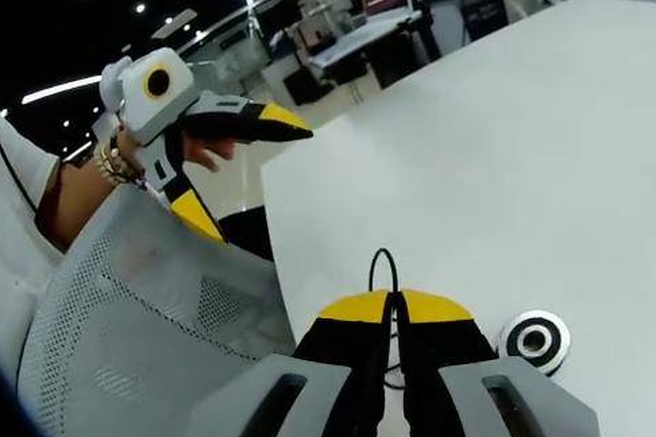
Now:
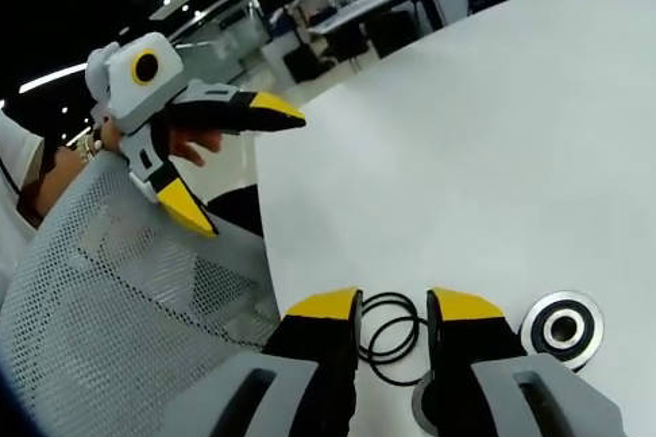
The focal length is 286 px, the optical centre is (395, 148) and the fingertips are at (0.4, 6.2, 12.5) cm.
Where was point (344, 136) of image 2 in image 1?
[348, 167]
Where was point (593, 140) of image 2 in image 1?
[575, 171]
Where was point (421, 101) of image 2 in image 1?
[419, 135]
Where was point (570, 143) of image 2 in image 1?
[553, 174]
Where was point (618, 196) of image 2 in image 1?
[593, 223]
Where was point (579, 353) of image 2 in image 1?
[548, 361]
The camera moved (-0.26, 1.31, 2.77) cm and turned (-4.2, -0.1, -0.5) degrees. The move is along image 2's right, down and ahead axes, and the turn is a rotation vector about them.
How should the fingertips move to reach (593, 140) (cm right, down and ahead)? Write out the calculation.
In image 1: (575, 171)
Lens distortion: too large to triangulate
Depth ~ 19.7 cm
Right of the camera ~ 16.5 cm
Down from the camera ~ -0.6 cm
Offset = (right, down, depth) - fingertips = (16.5, -0.6, 19.7) - (0.4, 6.2, 12.5) = (16.1, -6.8, 7.2) cm
Would the fingertips close on that exact spot? no
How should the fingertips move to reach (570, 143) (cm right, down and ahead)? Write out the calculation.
In image 1: (553, 174)
Lens distortion: too large to triangulate
Depth ~ 20.5 cm
Right of the camera ~ 14.5 cm
Down from the camera ~ -0.4 cm
Offset = (right, down, depth) - fingertips = (14.5, -0.4, 20.5) - (0.4, 6.2, 12.5) = (14.1, -6.6, 8.0) cm
Would the fingertips close on that exact spot? no
